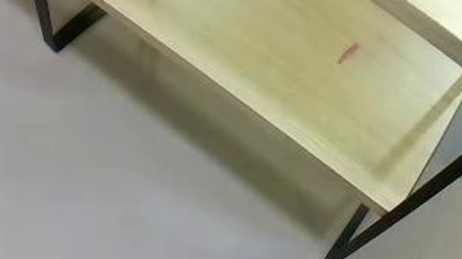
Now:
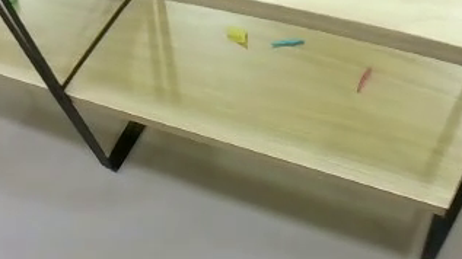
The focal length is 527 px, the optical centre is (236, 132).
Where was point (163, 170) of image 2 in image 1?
[106, 68]
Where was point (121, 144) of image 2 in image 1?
[72, 25]
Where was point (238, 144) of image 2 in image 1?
[201, 69]
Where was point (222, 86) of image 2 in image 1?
[204, 5]
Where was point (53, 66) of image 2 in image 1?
out of view
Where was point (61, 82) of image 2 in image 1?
out of view
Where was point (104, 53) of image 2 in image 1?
out of view
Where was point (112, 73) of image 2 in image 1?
out of view
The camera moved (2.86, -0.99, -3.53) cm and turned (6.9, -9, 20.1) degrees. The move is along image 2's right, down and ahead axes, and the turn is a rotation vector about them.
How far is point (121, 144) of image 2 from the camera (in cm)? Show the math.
In image 1: (72, 25)
Lens distortion: too large to triangulate
Depth by eye ~ 68.3 cm
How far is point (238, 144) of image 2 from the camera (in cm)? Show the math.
In image 1: (201, 69)
Lens distortion: small
Corrected for the turn = (201, 69) rotated by (-6.9, 9, -20.1) degrees = (274, 133)
Disparity in x = 274 - 238 = 36 px
Pixels from centre = 274 - 236 = 38 px
Depth = (focal length * move right - pixels from centre * move ahead) / disparity = (527 * 2.86 - 38 * (-3.53)) / 36 = (1507.22 - (-134.14)) / 36 = 1641.36 / 36 = 45.6 cm
